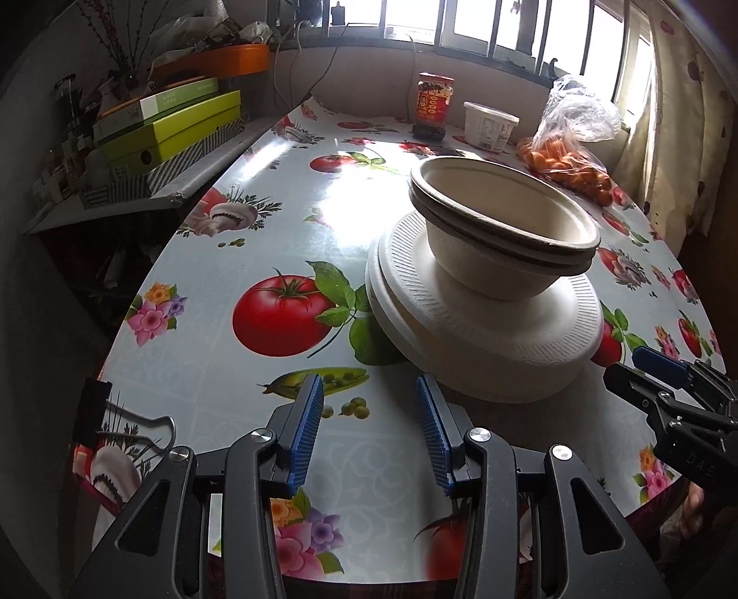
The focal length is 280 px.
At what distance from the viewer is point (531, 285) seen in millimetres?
143

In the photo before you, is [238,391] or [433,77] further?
[433,77]

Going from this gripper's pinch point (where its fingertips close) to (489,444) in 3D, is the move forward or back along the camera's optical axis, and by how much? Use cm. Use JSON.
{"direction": "back", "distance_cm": 6.0}

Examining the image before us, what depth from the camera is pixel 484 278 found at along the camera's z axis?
0.505ft

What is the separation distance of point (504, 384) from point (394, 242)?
0.373 ft

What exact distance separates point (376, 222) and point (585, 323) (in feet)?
0.634

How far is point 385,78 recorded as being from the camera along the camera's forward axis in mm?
530

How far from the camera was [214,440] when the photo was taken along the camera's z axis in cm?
12.1

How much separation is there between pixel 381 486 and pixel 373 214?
0.225 meters

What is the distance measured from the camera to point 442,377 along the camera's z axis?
0.454 ft

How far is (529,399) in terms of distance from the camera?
0.431 feet

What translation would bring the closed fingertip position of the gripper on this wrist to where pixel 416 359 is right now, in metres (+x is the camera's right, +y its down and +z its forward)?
(0.026, -0.009, 0.013)

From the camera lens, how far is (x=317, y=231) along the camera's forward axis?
0.774 feet

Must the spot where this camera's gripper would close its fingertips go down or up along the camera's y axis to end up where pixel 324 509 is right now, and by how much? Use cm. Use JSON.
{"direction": "down", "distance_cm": 5.7}

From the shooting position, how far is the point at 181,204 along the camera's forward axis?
32.2 centimetres

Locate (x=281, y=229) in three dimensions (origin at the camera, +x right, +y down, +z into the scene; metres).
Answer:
(-0.076, -0.071, 0.237)

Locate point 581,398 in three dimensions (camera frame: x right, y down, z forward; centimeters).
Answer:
(14.4, 6.0, 14.3)

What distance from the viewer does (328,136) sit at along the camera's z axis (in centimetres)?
43.7

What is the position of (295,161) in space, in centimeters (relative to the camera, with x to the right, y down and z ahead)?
(-9.9, -20.4, 34.5)

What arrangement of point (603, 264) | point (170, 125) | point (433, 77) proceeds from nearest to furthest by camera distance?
point (603, 264) < point (170, 125) < point (433, 77)

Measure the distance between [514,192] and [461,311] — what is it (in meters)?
0.115

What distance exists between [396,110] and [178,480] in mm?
778

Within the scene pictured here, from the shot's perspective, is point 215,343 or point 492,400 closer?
point 492,400

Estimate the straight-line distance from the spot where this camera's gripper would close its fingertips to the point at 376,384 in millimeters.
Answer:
21

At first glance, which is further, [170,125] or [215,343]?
[170,125]

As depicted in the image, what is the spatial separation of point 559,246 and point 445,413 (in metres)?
0.094

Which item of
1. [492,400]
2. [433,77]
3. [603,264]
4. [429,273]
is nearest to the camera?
[492,400]
